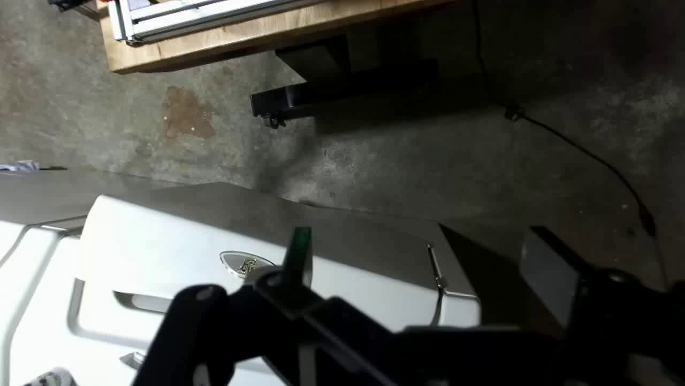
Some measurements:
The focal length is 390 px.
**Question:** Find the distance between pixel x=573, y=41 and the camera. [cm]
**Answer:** It's 127.9 centimetres away.

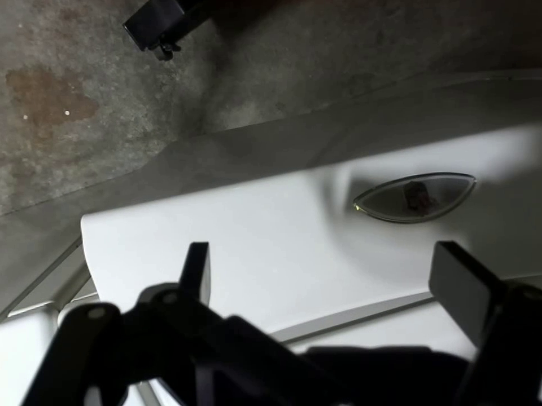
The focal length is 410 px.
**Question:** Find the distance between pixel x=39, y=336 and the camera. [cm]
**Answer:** It's 37.7 centimetres away.

